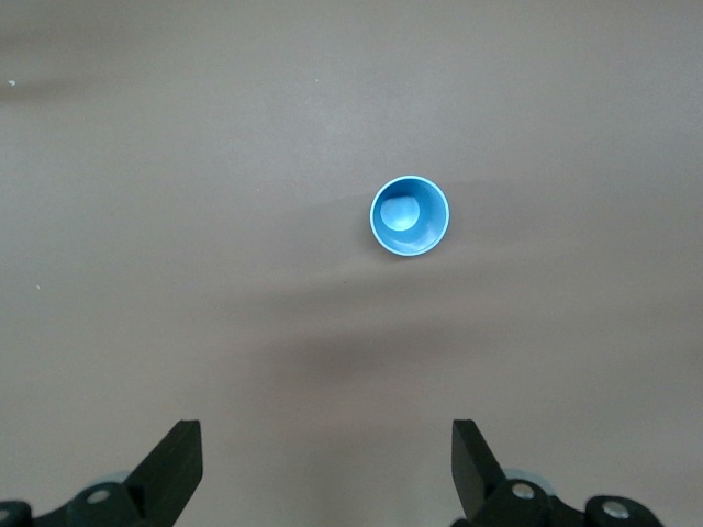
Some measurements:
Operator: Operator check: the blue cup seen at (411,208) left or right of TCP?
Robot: right
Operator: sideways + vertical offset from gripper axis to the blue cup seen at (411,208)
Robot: right: 7.9 cm and up: 10.4 cm
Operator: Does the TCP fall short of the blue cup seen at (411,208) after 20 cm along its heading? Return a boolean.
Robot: true
